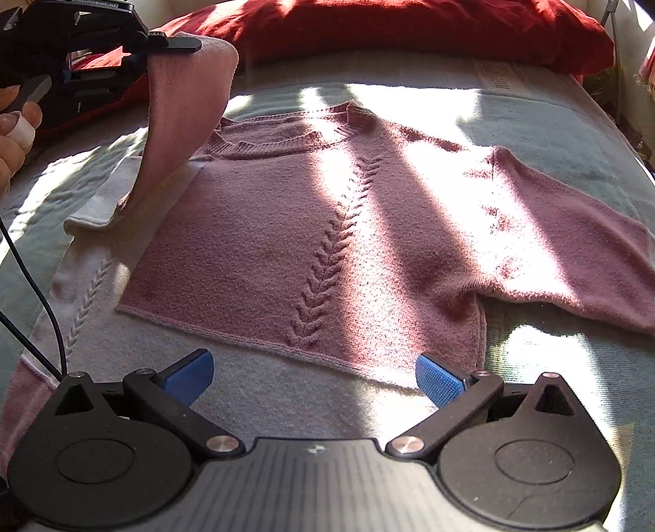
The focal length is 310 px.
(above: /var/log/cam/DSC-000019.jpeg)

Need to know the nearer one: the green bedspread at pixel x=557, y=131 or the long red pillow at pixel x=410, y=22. the green bedspread
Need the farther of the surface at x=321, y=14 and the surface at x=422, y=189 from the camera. the surface at x=321, y=14
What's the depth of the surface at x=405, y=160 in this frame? approx. 11 in
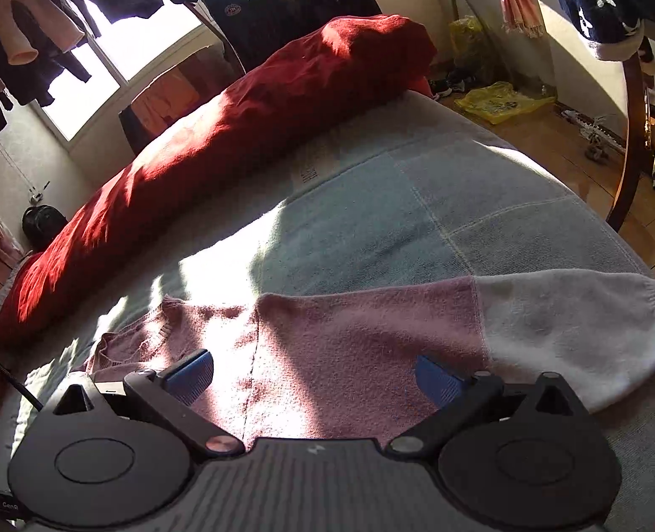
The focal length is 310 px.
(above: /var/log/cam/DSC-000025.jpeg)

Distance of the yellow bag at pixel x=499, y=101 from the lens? approx. 51 in
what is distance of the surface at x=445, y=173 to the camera approx. 13 in
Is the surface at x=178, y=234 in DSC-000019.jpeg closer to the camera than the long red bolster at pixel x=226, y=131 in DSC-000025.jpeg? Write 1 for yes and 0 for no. 1
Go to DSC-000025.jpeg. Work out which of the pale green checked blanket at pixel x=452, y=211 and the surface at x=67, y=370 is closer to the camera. the pale green checked blanket at pixel x=452, y=211
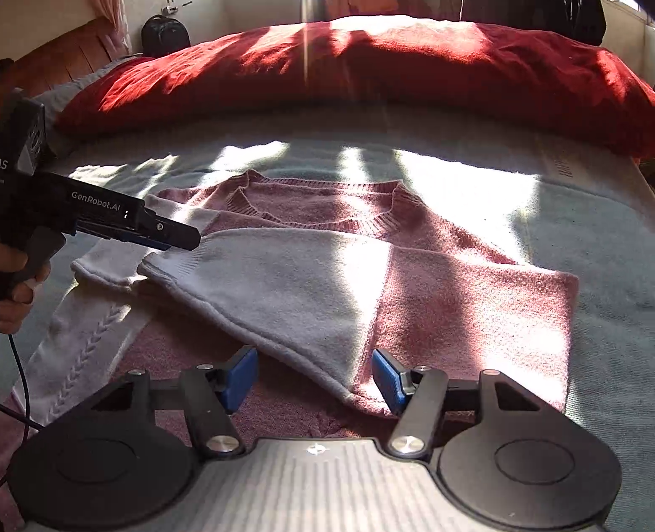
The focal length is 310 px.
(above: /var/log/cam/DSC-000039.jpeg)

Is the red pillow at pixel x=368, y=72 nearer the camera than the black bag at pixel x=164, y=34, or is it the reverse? the red pillow
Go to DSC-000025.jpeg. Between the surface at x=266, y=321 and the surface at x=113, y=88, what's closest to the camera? the surface at x=266, y=321
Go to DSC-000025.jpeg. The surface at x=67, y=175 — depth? approx. 72 in
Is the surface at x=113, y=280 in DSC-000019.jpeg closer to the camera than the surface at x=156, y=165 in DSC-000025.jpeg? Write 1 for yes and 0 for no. 1
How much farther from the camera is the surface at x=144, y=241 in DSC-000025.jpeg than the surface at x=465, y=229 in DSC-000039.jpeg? 14 in
